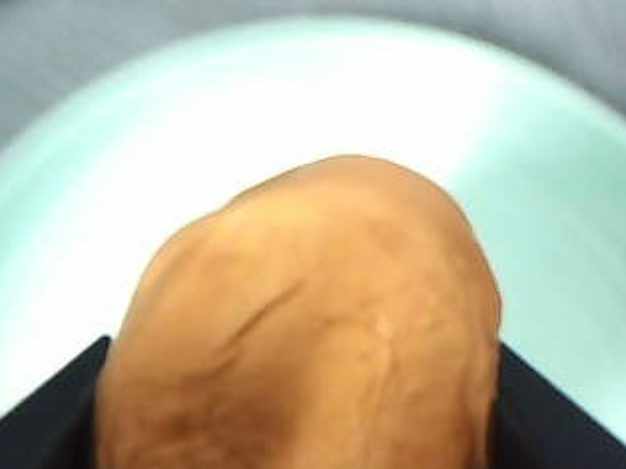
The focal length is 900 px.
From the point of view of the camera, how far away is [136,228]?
0.228m

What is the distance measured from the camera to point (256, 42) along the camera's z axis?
21.0 centimetres

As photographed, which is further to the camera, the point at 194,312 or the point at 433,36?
the point at 433,36

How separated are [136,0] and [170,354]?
6.68 inches

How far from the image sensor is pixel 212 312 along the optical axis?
0.315 feet

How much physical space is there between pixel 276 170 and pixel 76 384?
125mm

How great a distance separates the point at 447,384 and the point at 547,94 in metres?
0.122

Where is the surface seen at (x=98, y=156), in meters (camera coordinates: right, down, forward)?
(-0.053, -0.019, 0.219)

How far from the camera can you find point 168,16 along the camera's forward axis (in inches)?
9.51

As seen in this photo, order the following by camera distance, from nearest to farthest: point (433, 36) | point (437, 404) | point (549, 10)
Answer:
point (437, 404) < point (433, 36) < point (549, 10)

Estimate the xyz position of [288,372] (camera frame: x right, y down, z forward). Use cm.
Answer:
(-0.3, 1.4, 9.2)

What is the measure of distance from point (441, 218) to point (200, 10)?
155mm

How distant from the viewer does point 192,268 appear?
0.101 meters

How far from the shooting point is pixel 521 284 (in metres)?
0.218

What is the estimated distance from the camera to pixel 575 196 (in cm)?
21.3

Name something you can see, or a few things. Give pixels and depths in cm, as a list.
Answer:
- potato [302,386]: 9.2 cm
- plate [583,248]: 21.5 cm

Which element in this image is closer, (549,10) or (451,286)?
(451,286)

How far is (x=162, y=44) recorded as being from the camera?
0.790 feet
